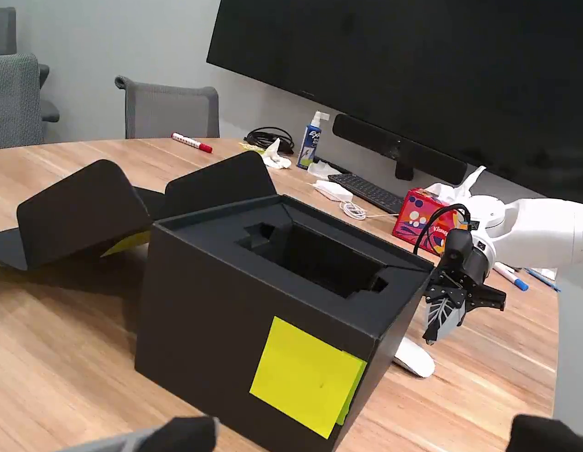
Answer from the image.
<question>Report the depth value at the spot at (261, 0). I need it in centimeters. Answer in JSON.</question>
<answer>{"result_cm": 161.2}</answer>
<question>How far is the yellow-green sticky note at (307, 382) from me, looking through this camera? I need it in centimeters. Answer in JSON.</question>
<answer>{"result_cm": 33.7}</answer>
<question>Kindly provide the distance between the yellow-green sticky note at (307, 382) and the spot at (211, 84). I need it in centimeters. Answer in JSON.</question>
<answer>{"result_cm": 173.6}</answer>
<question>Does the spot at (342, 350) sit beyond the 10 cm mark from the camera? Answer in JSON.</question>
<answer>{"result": true}</answer>
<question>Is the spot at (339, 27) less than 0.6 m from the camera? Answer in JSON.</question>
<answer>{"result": false}</answer>
